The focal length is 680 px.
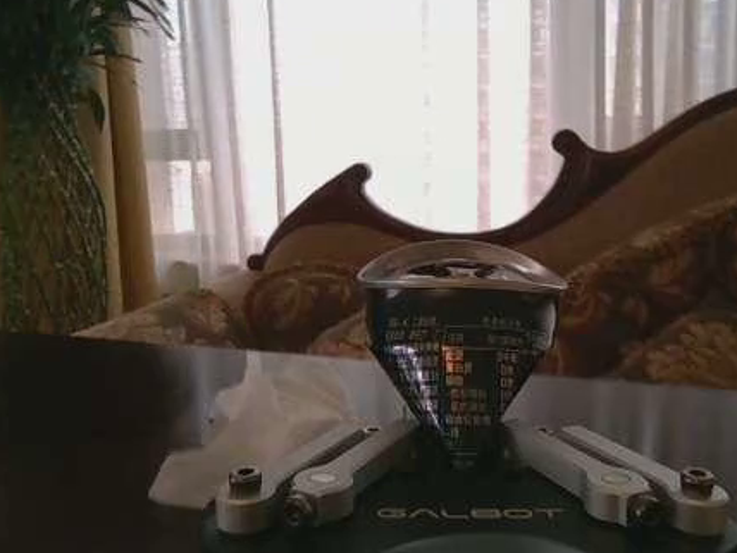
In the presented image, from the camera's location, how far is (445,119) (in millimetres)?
2265

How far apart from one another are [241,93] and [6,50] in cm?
82.2

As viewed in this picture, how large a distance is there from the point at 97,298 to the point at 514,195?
1.363 metres

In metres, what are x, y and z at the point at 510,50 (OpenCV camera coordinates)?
(0.464, -0.737, 2.149)

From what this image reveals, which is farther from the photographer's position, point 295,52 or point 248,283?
point 295,52

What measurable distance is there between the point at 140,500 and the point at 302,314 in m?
1.257

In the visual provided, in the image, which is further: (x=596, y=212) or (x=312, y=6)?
(x=312, y=6)

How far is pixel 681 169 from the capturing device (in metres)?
1.483

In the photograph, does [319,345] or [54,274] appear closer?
[319,345]

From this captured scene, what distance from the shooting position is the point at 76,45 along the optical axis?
1931mm

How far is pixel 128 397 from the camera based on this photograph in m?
0.477

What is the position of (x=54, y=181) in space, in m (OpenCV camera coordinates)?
(-0.914, -0.278, 2.014)

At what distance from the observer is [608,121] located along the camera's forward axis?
2095 mm

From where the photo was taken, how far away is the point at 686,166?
4.845ft

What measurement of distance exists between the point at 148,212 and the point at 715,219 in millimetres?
2089

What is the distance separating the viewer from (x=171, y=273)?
279.0cm

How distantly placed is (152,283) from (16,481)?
2.469 metres

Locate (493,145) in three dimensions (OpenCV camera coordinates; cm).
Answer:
(42.0, -44.0, 222.9)

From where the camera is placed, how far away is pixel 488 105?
2207 millimetres

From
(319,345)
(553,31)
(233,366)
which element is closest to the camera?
(233,366)

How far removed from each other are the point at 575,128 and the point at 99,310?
1.593 m

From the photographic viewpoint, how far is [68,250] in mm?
2075

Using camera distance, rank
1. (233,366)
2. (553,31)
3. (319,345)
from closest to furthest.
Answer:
(233,366) → (319,345) → (553,31)
